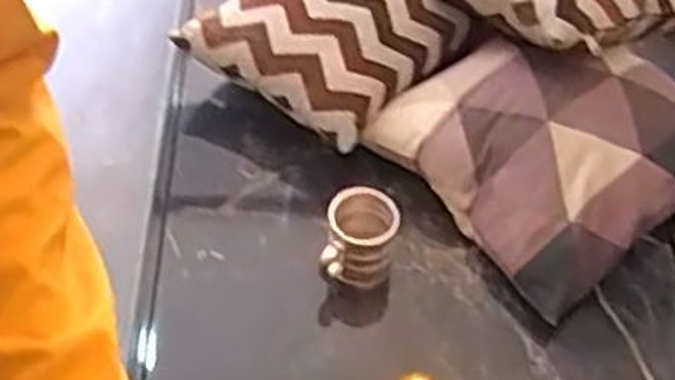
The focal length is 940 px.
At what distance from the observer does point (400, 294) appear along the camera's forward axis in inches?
43.00

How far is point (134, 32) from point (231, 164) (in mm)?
1269

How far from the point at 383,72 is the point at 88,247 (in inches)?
28.90

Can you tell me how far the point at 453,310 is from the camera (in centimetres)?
107.4

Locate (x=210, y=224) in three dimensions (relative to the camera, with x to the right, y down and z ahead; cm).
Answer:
(-15.1, 4.0, 112.8)

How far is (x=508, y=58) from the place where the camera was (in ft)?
3.913

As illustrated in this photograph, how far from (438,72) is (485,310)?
329mm

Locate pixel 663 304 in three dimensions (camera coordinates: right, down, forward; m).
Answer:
(0.369, 0.129, 1.086)

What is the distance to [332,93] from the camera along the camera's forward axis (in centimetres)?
114.4

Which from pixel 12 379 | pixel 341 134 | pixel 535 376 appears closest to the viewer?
pixel 12 379

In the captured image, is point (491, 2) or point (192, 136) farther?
point (192, 136)

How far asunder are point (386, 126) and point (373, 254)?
0.176 meters

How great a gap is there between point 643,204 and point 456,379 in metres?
0.308

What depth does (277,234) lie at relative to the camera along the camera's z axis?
3.717ft

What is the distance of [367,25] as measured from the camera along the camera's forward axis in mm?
1194

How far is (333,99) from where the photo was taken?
1141mm

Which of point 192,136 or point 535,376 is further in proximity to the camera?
point 192,136

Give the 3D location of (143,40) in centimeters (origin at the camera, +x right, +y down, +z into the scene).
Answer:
(-49.9, -38.6, 240.8)

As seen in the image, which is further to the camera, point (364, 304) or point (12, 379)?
point (364, 304)

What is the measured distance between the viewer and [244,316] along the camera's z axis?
1077 mm

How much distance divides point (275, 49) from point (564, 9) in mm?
353

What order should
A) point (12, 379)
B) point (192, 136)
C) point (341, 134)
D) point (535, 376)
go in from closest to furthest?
point (12, 379)
point (535, 376)
point (341, 134)
point (192, 136)

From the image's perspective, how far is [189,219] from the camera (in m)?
1.128
